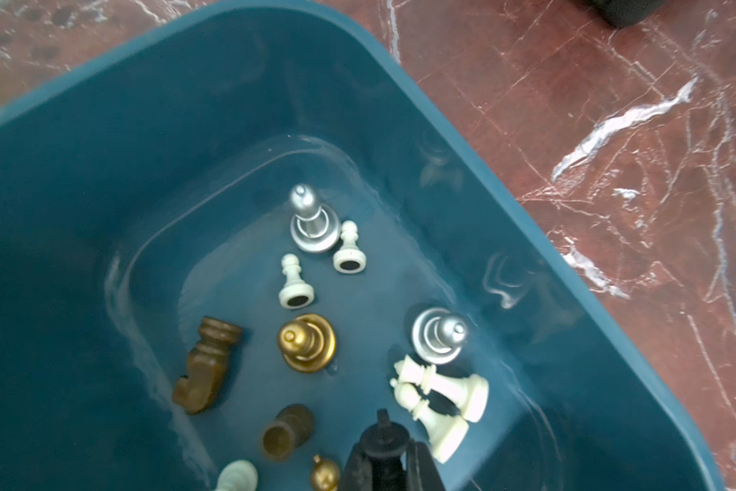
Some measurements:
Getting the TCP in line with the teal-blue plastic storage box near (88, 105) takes 10.5 cm left and 8.9 cm up.
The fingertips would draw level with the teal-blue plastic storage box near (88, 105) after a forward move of 6.1 cm.
